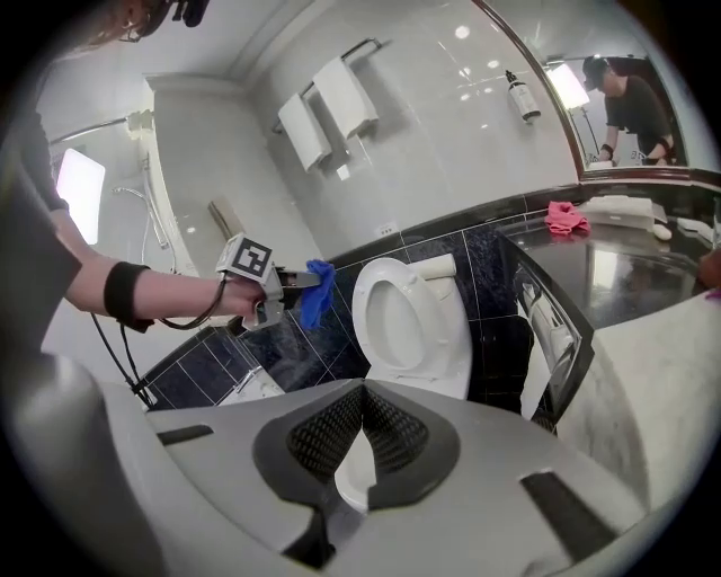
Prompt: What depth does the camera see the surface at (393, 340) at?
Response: 62.8 centimetres

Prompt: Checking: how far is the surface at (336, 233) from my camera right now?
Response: 80.5 centimetres

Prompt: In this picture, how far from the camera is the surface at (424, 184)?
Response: 52.6 centimetres

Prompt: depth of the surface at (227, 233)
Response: 50.9 centimetres

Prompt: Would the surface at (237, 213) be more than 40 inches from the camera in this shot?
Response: no

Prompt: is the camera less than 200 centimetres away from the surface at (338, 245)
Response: yes

